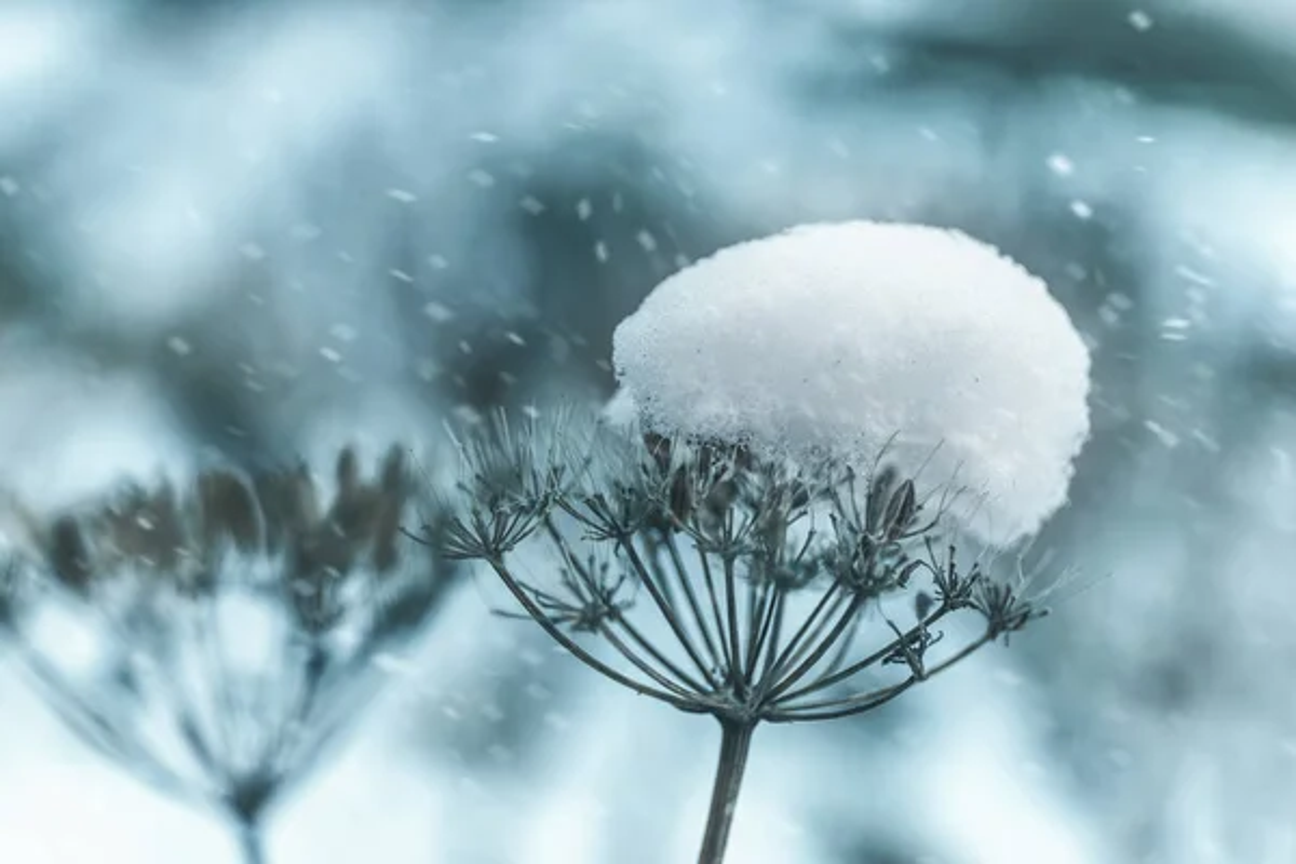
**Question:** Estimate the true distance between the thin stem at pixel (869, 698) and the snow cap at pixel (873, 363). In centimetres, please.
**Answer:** 3.4

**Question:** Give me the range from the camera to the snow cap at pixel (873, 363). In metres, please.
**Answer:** 0.250

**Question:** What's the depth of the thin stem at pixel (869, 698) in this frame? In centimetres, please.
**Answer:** 24.6

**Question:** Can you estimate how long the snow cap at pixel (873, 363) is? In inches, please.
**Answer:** 1.9

